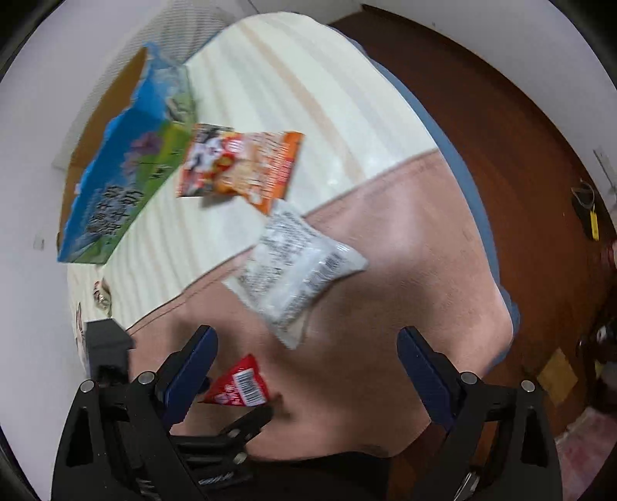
* **true distance the surface at (328, 363) to the surface at (395, 227):** 12.5 cm
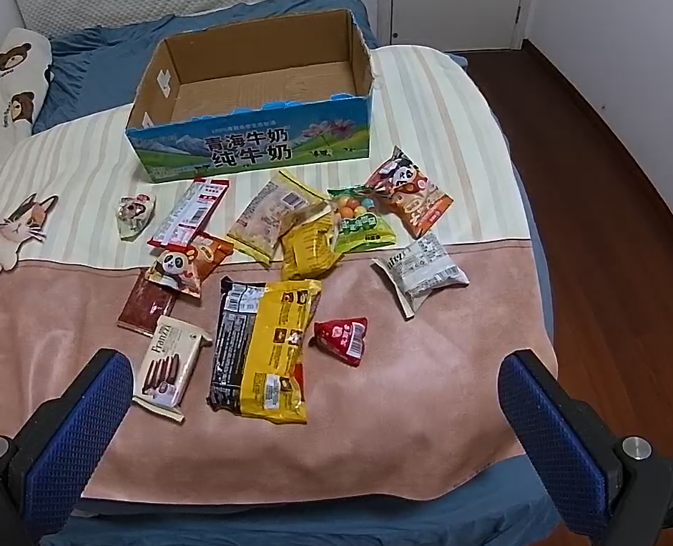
* **true distance the surface at (199, 502) to the surface at (466, 17):** 235.6 cm
